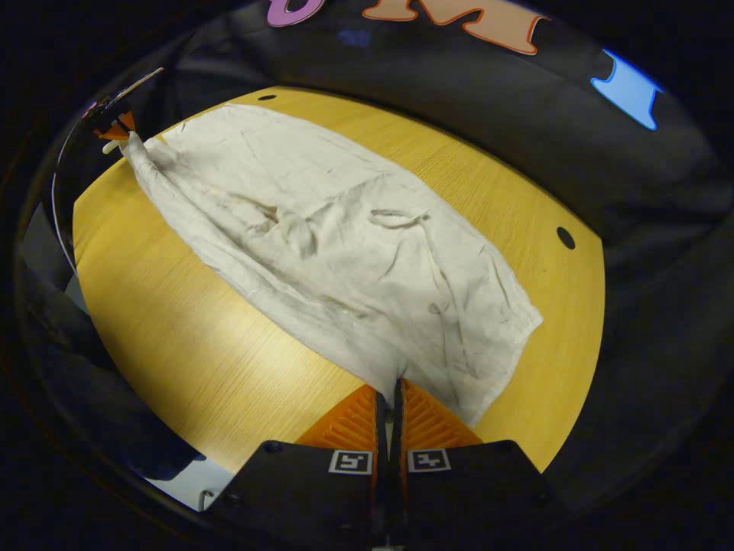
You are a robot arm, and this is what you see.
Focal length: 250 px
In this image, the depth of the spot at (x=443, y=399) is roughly nineteen centimetres.
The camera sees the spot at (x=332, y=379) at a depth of twenty centimetres.
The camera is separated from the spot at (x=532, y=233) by thirty-three centimetres.
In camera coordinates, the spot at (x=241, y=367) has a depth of nineteen centimetres.
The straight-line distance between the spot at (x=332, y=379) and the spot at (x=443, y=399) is ten centimetres.
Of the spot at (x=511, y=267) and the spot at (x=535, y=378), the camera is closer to the spot at (x=535, y=378).
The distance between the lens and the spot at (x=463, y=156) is forty centimetres.
